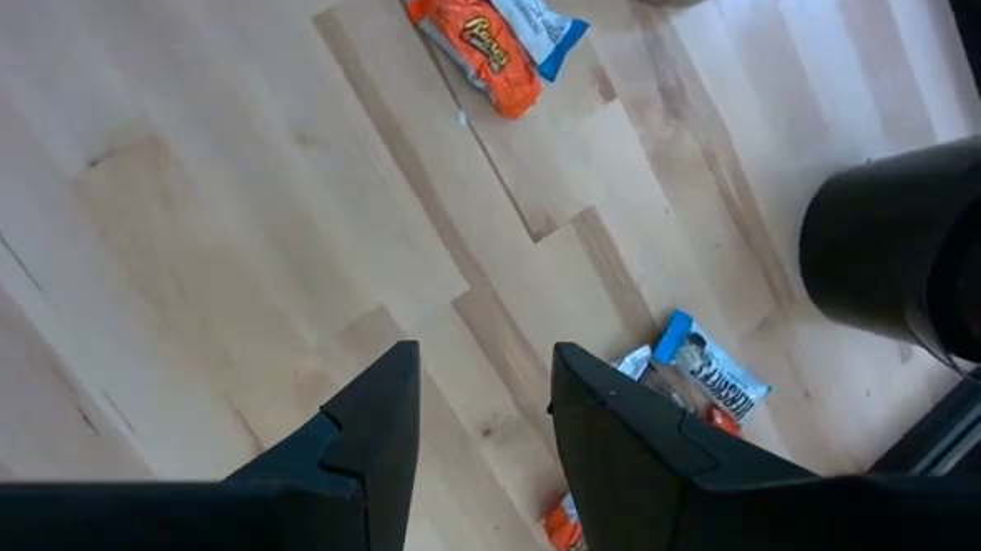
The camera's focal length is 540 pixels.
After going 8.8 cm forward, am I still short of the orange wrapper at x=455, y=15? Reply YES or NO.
YES
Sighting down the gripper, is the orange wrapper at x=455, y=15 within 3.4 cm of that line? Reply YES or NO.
NO
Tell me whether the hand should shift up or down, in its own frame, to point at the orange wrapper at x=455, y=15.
up
